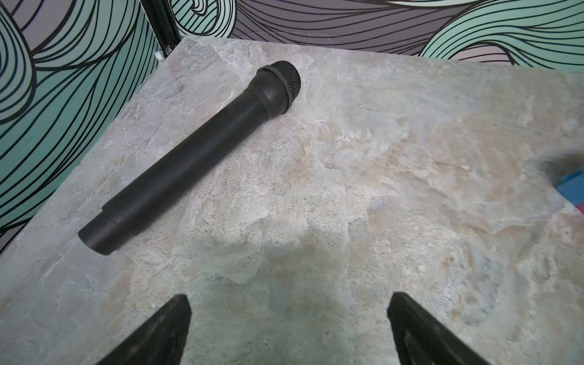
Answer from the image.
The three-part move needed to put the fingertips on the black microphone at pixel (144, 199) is 111 millimeters to the left, 8 millimeters up and 75 millimeters forward.
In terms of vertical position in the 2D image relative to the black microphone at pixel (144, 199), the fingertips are further down.
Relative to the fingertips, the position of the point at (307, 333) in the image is lower.
